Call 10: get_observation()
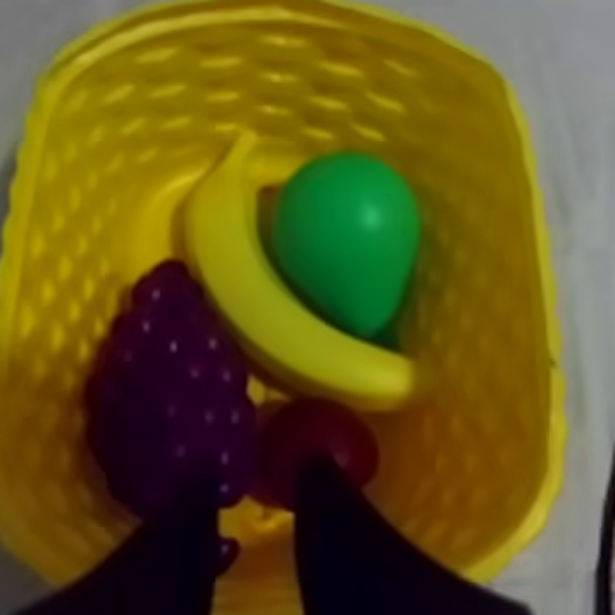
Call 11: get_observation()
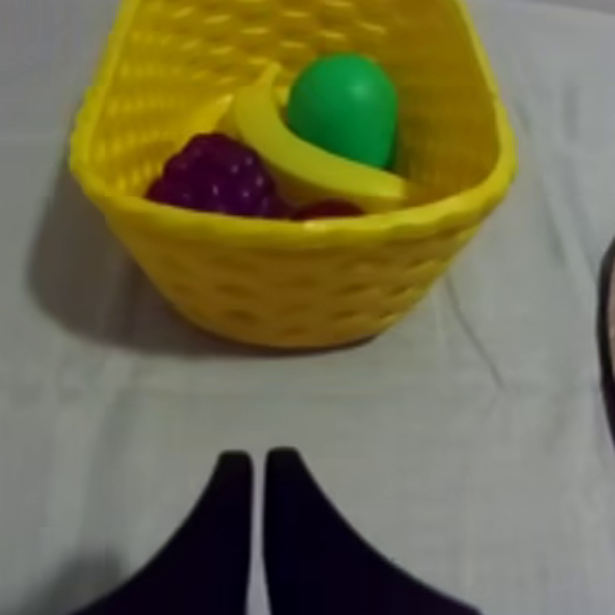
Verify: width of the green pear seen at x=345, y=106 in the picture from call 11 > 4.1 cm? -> Yep.
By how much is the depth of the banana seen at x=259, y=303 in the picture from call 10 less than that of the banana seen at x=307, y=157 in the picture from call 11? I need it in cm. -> 6.9 cm.
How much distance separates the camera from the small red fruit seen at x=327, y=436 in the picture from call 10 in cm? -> ~27.0 cm.
